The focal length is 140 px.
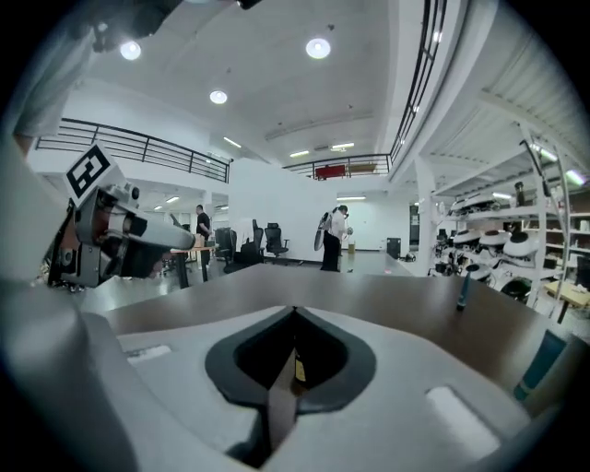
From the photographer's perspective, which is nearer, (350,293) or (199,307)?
(199,307)

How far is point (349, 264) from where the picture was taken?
3606 mm

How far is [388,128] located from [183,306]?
270.74 inches

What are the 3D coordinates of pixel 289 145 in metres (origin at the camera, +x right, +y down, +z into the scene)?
(-0.475, -5.430, 7.064)

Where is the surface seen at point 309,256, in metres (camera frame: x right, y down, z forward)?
(0.332, 0.461, 3.835)

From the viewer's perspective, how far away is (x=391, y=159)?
4006mm

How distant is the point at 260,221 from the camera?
4.275 metres

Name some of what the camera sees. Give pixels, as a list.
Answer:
- bottle (300, 369)

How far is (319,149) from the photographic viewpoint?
7.118 metres

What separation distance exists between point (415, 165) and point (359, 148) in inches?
226.00

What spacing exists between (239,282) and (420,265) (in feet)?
9.585

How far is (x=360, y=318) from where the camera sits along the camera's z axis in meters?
0.296

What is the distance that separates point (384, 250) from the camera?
509.5 cm

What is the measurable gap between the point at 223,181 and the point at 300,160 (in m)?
5.024

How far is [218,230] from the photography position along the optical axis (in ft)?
13.391

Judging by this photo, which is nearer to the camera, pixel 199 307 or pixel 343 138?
pixel 199 307

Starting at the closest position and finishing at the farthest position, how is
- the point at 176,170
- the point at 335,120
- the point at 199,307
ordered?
the point at 199,307
the point at 176,170
the point at 335,120

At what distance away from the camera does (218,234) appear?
408.4 centimetres
